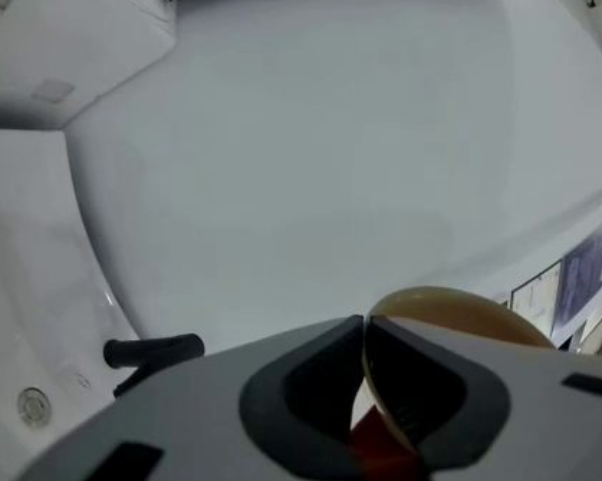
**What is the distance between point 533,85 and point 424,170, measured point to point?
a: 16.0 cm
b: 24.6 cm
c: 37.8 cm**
c

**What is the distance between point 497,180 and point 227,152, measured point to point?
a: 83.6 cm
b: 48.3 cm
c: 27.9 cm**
b

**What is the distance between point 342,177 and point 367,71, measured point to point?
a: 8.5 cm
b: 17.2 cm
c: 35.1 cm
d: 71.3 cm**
b

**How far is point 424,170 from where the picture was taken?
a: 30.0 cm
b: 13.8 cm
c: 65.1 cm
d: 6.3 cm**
a

